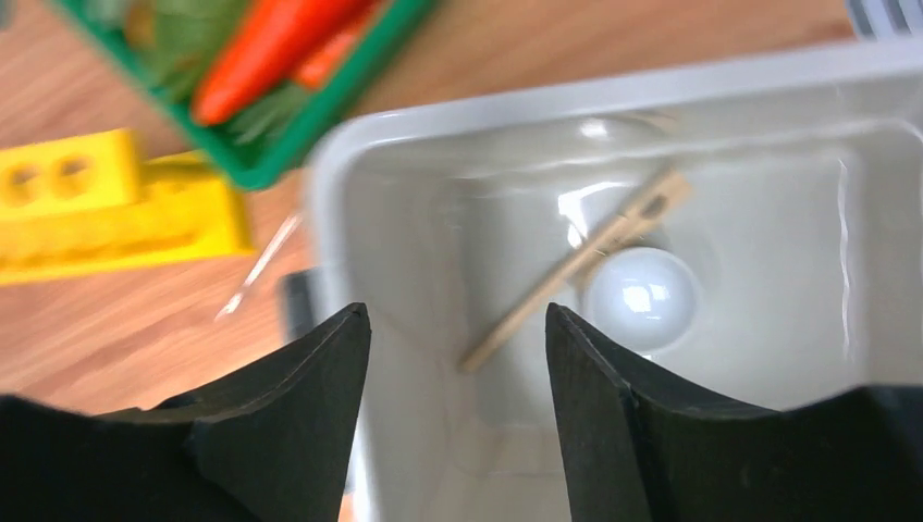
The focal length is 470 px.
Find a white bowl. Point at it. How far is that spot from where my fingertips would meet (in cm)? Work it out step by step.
Where the fingertips would meet: at (438, 315), depth ≈ 14.9 cm
White bowl: at (642, 293), depth ≈ 29.6 cm
Forward = object depth - fingertip depth = 29.6 - 14.9 = 14.7 cm
Right of the fingertips ≈ 12.4 cm
Down from the fingertips ≈ 0.4 cm
Distance = √(forward² + right² + down²) = √(14.7² + 12.4² + 0.4²) = 19.2 cm
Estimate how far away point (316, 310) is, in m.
0.198
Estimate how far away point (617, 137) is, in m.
0.211
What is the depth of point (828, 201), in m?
0.273
